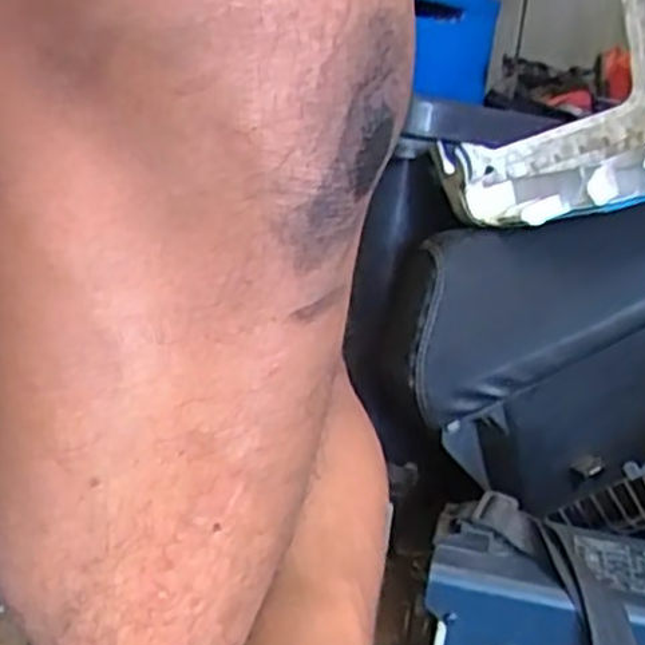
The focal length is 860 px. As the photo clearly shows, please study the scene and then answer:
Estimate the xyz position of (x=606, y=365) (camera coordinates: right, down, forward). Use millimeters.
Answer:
(269, 44, 816)

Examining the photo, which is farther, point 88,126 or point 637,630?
point 637,630

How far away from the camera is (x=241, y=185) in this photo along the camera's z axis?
175 mm

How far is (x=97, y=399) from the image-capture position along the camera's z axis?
0.640 feet

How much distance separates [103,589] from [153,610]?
0.018 metres

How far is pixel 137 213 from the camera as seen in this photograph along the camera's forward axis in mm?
181

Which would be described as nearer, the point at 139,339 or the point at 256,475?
the point at 139,339

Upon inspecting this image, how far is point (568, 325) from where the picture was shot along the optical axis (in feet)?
2.535

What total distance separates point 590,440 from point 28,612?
66.4 cm

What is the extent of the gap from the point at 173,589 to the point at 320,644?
79mm

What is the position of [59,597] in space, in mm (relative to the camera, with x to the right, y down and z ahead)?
(-73, 76, 228)

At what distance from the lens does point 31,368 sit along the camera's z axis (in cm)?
19.3

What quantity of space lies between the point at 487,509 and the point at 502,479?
295mm

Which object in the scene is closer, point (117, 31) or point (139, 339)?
point (117, 31)

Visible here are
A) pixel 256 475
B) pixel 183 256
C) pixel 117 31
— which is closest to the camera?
pixel 117 31

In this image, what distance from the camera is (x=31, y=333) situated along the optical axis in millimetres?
190

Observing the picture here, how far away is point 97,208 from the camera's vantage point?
0.180 metres

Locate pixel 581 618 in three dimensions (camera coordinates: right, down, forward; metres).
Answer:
(0.158, 0.181, 0.501)

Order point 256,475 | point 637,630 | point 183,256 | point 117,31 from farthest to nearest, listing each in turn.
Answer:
1. point 637,630
2. point 256,475
3. point 183,256
4. point 117,31

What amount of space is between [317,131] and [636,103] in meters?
0.886

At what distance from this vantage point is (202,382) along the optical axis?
201mm

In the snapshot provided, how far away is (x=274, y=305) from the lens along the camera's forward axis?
191 millimetres

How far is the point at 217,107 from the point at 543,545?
44.4cm
